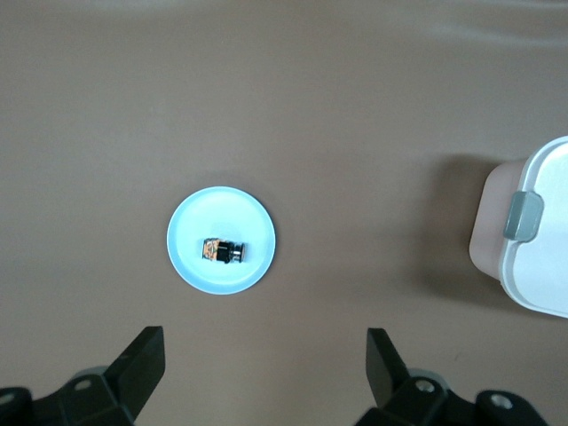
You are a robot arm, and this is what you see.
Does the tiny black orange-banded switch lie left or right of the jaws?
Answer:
left
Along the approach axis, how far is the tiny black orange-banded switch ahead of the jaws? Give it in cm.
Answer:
about 40.9 cm
